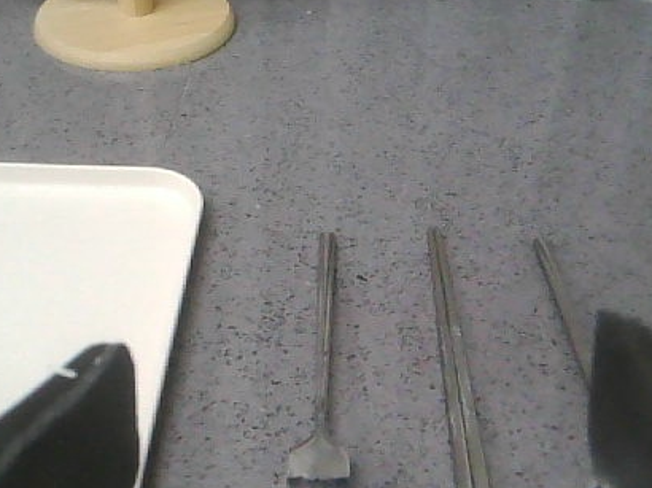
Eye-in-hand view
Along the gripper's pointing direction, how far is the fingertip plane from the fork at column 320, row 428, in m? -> 0.169 metres.
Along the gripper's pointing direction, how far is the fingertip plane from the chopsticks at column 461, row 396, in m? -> 0.189 metres.
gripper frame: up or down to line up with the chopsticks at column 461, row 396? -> Down.
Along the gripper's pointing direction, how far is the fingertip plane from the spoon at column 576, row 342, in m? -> 0.224 metres.
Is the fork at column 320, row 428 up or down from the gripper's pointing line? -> Down.
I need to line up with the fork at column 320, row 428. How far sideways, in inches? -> Left 0.7 inches.
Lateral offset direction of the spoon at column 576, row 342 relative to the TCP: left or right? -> Right.
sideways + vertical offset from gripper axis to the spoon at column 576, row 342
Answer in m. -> Right 0.100 metres and down 0.131 metres.
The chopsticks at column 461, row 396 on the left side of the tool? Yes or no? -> No.
